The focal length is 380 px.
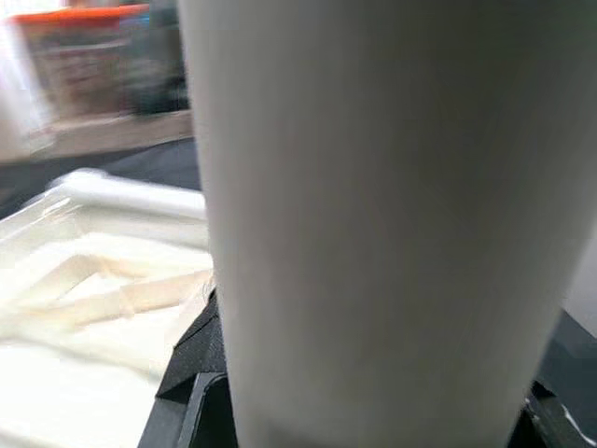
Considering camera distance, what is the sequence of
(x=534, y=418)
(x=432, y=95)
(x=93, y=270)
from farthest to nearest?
(x=93, y=270) → (x=534, y=418) → (x=432, y=95)

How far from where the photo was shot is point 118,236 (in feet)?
1.080

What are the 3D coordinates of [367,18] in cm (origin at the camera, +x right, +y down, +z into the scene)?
(0.7, -2.1, 3.8)

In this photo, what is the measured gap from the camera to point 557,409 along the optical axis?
0.207ft

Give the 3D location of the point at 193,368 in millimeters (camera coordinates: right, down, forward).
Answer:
(-18, 25, 64)

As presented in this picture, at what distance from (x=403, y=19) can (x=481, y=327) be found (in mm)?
40

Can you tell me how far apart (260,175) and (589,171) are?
0.041 metres

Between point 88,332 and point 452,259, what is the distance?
26.1 cm

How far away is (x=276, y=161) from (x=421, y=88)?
0.018 m

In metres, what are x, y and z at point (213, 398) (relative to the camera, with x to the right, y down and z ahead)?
(-0.014, 0.029, 0.061)

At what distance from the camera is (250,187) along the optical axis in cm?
4.9

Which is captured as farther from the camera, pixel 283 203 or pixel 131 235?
pixel 131 235

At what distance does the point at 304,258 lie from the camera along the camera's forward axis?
0.162 feet

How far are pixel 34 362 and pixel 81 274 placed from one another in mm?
81

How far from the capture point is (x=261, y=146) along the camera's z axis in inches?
1.83

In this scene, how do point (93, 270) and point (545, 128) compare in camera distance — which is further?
point (93, 270)

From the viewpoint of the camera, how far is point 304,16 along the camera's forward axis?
3.9 centimetres

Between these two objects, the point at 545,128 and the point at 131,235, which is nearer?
the point at 545,128

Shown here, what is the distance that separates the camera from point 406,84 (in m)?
0.040

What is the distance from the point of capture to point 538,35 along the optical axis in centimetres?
3.9

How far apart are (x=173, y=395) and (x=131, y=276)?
25.5 centimetres

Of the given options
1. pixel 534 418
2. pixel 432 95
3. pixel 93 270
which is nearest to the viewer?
pixel 432 95

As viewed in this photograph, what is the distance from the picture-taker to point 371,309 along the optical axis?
50 millimetres
